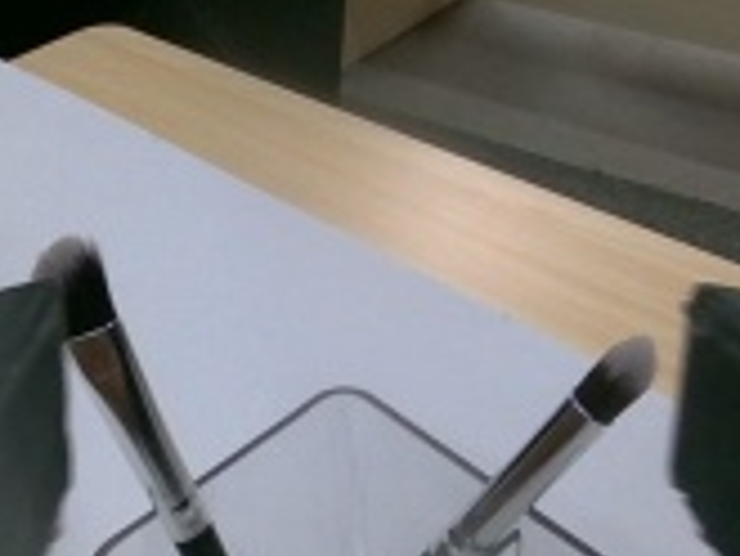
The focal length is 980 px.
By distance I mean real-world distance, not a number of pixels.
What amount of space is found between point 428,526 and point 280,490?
0.094 ft

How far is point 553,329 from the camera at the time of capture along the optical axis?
0.374m

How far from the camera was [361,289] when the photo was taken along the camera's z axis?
0.365 metres

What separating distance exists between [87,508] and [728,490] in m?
0.235

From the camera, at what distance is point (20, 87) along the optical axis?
0.511 m

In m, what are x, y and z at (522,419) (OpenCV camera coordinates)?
(0.047, 0.044, 0.311)

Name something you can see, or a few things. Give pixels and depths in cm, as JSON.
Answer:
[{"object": "dark-handled brush", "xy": [154, 468], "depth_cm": 15.6}, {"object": "silver-ferruled brush", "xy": [504, 499], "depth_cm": 15.6}]

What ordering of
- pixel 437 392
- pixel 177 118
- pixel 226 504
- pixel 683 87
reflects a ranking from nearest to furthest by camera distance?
pixel 226 504 < pixel 437 392 < pixel 177 118 < pixel 683 87

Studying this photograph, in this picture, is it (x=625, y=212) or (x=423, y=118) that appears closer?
(x=625, y=212)

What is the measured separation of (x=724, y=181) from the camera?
1609 mm

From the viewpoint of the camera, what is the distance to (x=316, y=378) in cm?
32.9

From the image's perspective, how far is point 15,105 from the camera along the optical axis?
1.628 ft

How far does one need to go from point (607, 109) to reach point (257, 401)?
156.4cm

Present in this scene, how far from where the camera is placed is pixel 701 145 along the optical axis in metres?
1.662

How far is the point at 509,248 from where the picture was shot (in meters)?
0.416

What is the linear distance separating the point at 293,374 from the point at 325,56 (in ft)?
3.610

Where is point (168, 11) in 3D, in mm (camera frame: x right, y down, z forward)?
(-233, -307, 1106)

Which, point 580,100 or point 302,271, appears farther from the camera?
point 580,100
